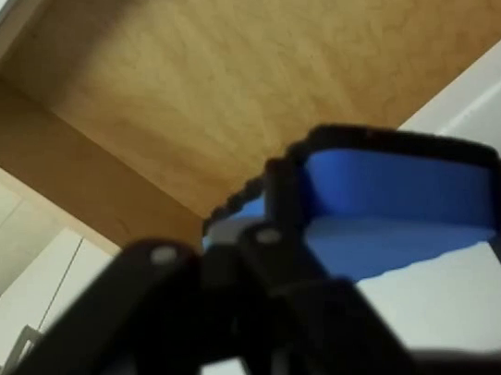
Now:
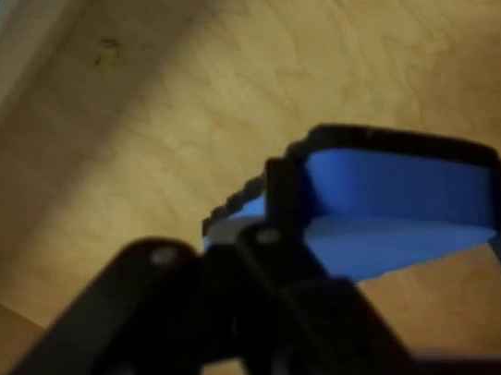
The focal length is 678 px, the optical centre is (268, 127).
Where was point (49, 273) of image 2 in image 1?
[93, 91]
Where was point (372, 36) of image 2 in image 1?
out of view
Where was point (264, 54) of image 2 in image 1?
out of view
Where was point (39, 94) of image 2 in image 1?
out of view
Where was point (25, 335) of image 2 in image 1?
[73, 137]
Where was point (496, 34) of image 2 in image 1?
out of view
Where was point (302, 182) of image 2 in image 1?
on the gripper
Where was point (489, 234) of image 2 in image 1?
on the gripper
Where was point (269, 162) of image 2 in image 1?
on the gripper
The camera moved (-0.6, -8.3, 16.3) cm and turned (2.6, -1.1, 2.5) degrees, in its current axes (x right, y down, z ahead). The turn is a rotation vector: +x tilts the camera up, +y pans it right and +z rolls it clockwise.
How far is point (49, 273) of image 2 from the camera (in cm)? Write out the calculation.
Match in image 1: (93, 91)
Lens distortion: small
Corrected for the turn = (93, 91) rotated by (-2.6, 1.1, -2.5) degrees = (106, 129)
Shift in y = 129 − 273 = -144 px
Pixels from centre = 129 − 127 = 2 px
Depth = (focal length × move down − pixels from centre × move ahead) ÷ shift = (678 × (-8.3) − 2 × 16.3) ÷ (-144) = (-5627.4 − 32.6) ÷ (-144) = -5660 ÷ (-144) = 39.3 cm
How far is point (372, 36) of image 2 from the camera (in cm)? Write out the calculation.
Match in image 1: out of view, so can't triangulate
Depth ≈ 31.4 cm
